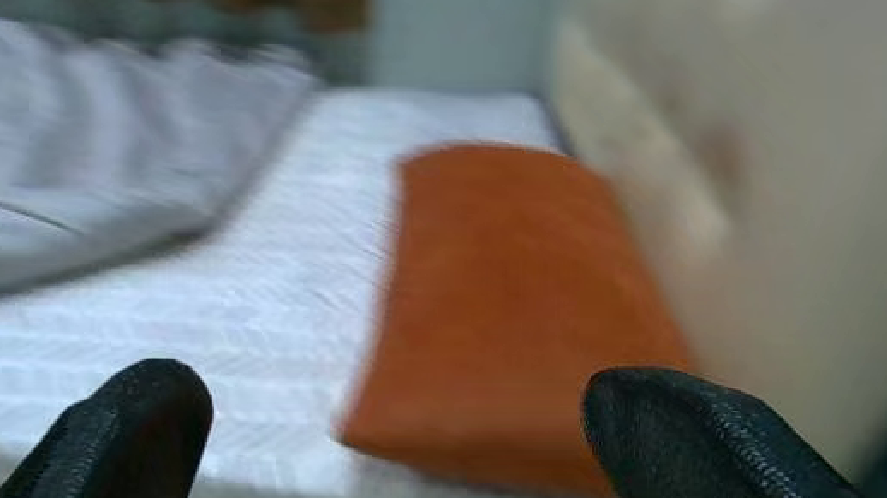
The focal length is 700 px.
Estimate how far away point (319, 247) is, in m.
0.724
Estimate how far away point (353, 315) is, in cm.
62.4
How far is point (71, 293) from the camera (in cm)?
61.8
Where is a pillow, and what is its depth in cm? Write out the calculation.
Location: (519, 293)
Edge pixels: (388, 289), (689, 359)
Size in pixels = √((689 − 388)² + (359 − 289)²) = 309 px
Physical size ≈ 22.4 cm
Distance = focal length × physical size / size in pixels = 700 × 22.4 / 309 = 50.7 cm
